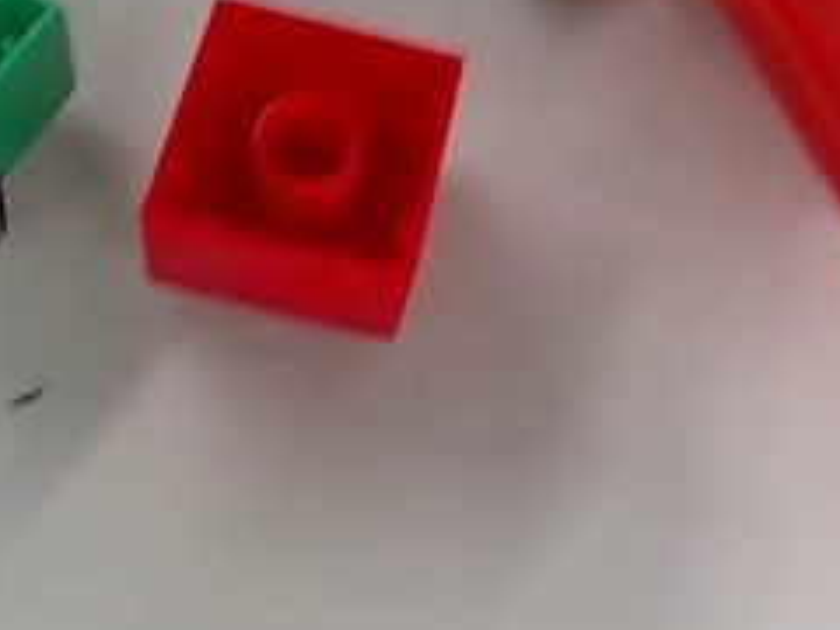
Hey, how wide's the red block at x=288, y=204? Tell me briefly. Just about 31 mm.
